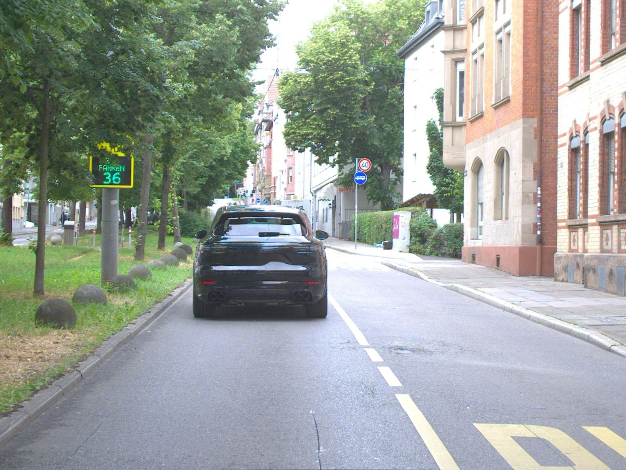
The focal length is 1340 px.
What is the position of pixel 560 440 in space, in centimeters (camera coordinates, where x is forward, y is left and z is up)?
(935, -173, -142)

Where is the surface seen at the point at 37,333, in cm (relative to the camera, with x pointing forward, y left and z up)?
(1469, 301, -106)

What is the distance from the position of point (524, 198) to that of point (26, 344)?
23.9 m

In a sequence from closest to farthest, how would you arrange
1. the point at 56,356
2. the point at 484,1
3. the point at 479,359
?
the point at 56,356, the point at 479,359, the point at 484,1

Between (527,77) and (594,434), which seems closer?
(594,434)

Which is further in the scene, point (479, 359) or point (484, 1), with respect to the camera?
point (484, 1)

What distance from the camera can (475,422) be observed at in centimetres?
1003

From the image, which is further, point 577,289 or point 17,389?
point 577,289

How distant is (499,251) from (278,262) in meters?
21.7

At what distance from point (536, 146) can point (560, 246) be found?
265cm

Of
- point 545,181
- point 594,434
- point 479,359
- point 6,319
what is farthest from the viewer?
point 545,181

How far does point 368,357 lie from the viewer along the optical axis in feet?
47.8

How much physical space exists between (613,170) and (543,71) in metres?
8.66

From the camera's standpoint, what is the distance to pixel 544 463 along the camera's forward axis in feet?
27.5

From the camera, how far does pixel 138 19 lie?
20.9 meters

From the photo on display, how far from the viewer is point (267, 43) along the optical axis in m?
36.0

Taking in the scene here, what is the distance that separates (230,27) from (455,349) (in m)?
19.6

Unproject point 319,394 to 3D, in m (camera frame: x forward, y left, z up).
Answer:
(11.50, -0.06, -1.36)

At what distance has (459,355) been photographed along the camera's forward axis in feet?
49.3

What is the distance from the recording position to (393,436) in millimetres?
9319

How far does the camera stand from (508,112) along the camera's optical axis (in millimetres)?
38507

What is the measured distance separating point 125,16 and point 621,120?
408 inches

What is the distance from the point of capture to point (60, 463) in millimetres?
8223
